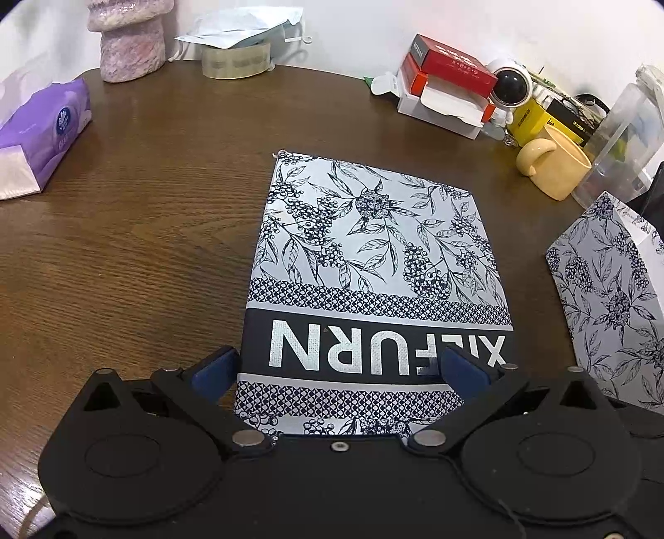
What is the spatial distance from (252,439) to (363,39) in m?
0.53

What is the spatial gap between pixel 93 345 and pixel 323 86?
45.8cm

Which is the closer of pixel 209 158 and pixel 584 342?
pixel 584 342

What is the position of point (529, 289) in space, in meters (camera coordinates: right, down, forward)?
(0.201, 0.017, 0.280)

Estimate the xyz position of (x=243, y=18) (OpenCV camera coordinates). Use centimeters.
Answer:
(-14.8, -39.9, 34.3)

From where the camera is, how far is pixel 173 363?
17.6 cm

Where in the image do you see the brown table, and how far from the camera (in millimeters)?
[124, 248], 210 millimeters

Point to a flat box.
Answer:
(373,248)

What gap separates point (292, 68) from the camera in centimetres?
44.1

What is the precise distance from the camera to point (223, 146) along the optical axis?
12.32 inches

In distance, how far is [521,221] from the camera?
1.129ft

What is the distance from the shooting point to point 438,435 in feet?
0.19

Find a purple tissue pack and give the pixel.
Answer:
[45,132]

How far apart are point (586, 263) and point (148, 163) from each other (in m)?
0.46

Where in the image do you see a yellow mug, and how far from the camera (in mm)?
(556, 165), 360 mm

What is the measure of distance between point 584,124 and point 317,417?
649mm

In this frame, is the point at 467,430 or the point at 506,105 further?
the point at 506,105

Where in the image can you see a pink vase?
(133,45)

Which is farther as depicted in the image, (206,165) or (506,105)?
(506,105)

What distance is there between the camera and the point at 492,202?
0.35 meters

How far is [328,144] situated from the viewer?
1.161 ft

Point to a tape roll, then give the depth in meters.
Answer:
(236, 62), 0.367 meters

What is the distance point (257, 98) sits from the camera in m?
0.38
